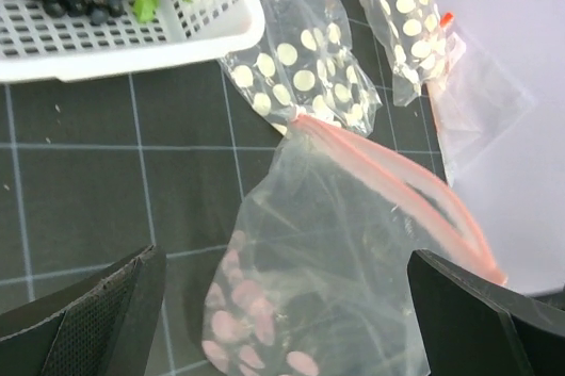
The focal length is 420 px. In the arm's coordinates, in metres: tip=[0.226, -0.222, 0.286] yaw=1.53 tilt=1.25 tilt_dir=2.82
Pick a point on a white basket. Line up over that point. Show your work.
White basket: pixel (7, 42)
Where the gripper would land: (81, 297)
Gap right in the picture: about -0.084 m
Gap up in the picture: about 0.205 m
Picture right, in the arm's axes = (cos(yaw), sin(yaw)) = (cos(1.53), sin(1.53)) = (0.041, 0.999)
Picture up, in the arm's axes = (-sin(yaw), cos(yaw)) = (-0.999, 0.041)
Move = gap right * picture right + gap up * picture up = -0.084 * (0.041, 0.999) + 0.205 * (-0.999, 0.041) = (-0.208, -0.076) m
Target = tip + move = (0.226, -0.222) + (-0.208, -0.076) = (0.018, -0.298) m
Distance to move = sqrt((-0.208)^2 + (-0.076)^2) = 0.221 m
Already lined up (within 0.02 m)? 0.221 >= 0.02, so no
